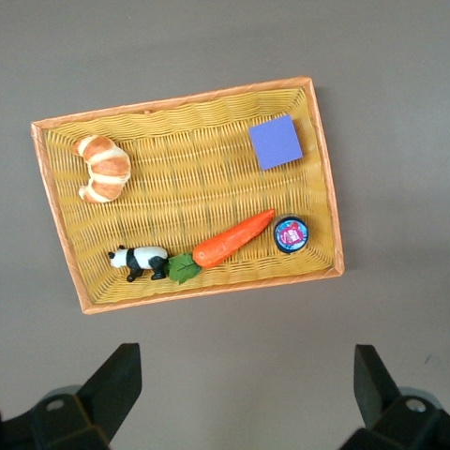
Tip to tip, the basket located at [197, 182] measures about 15.5 in.
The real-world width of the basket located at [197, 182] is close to 10.9 in.
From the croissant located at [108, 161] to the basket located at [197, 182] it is 5.1 in.
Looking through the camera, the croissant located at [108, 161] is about 20.2 in away.
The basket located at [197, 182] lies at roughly 22.2 in from the camera.
